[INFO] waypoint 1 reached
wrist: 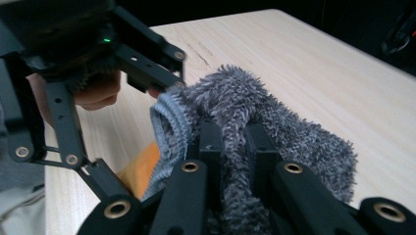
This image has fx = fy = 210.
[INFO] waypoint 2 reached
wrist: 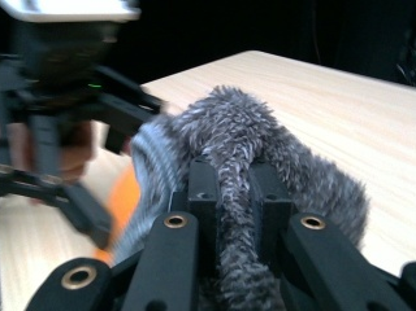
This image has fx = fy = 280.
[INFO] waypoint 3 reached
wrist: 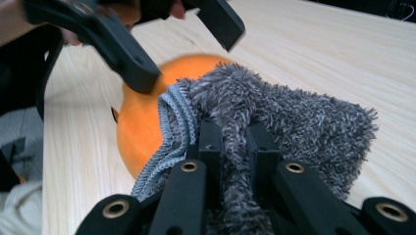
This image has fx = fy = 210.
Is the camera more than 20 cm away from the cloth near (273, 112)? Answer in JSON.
{"answer": false}
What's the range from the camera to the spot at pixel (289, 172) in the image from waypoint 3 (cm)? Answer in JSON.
{"answer_cm": 6.6}
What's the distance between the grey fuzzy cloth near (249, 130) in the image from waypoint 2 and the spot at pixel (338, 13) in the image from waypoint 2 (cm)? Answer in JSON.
{"answer_cm": 170.1}
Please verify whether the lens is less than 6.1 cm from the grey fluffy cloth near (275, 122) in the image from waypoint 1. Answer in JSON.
{"answer": false}
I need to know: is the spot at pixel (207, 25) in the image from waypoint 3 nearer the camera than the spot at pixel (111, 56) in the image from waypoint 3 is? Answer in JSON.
{"answer": false}
